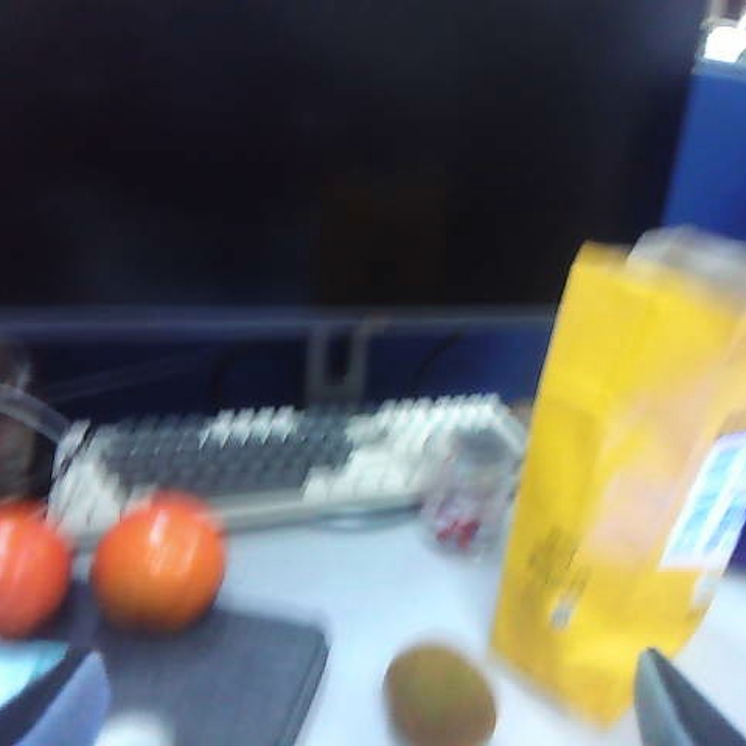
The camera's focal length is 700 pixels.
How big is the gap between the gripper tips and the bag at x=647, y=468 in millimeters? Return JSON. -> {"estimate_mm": 315}
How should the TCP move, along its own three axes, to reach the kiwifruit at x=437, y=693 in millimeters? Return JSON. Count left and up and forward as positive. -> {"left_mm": -9, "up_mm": -267, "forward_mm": 195}
